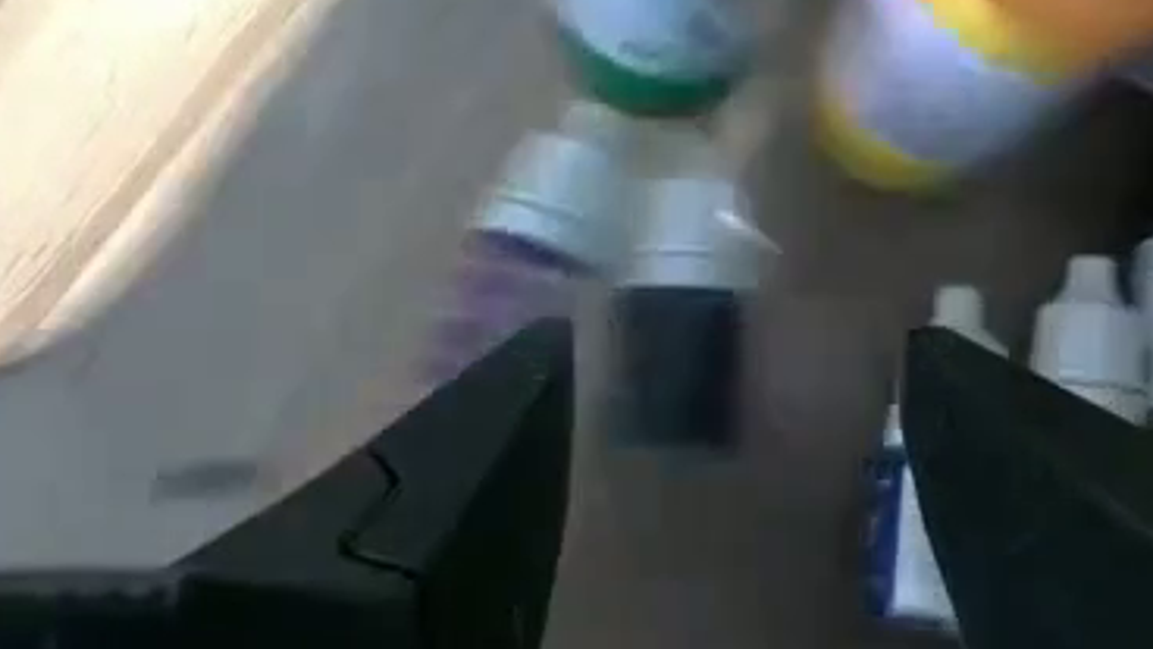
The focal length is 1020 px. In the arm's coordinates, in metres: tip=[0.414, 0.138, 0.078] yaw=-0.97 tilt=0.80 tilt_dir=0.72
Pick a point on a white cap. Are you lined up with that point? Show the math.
White cap: at (1085, 358)
Going straight down, the gripper lands at: (776, 481)
Gap right in the picture ≈ 0.046 m
Gap up in the picture ≈ 0.012 m
Picture right, in the arm's axes = (cos(yaw), sin(yaw)) = (cos(-0.97), sin(-0.97)) = (0.565, -0.825)
Picture up, in the arm's axes = (-sin(yaw), cos(yaw)) = (0.825, 0.565)
Move = gap right · picture right + gap up · picture up = 0.046 · (0.565, -0.825) + 0.012 · (0.825, 0.565) = (0.036, -0.031) m
Target = tip + move = (0.414, 0.138) + (0.036, -0.031) = (0.450, 0.107) m
Distance to move = √(0.036² + (-0.031)²) = 0.048 m
Lined up (within 0.02 m)? 0.048 ≥ 0.02, so no
